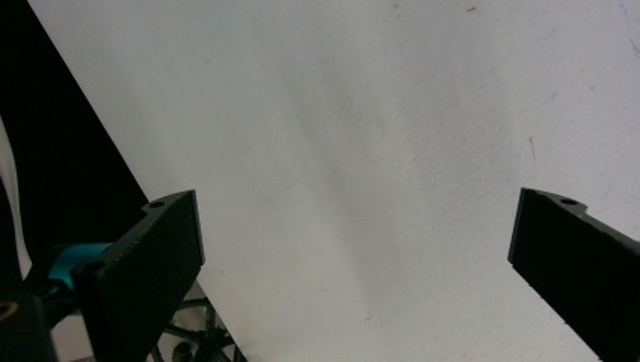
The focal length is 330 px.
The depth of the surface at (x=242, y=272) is 23 centimetres.
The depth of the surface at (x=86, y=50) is 19 centimetres.
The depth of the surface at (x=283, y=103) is 20 centimetres.
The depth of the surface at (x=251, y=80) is 19 centimetres.
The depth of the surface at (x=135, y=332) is 7 centimetres.
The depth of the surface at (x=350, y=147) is 20 centimetres.
